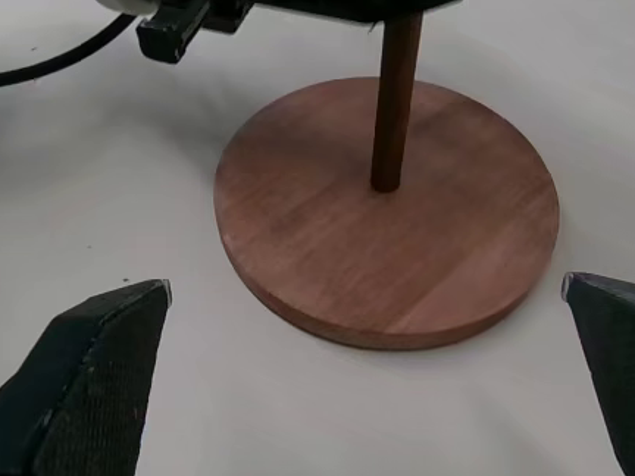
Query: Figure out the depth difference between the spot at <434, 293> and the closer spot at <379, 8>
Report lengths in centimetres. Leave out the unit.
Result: 4
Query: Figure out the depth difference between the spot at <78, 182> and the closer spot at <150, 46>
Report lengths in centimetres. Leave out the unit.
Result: 8
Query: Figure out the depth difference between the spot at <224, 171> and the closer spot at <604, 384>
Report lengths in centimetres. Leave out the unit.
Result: 16
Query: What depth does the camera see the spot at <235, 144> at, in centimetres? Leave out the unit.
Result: 25
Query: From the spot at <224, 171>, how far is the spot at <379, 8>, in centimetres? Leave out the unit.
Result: 10
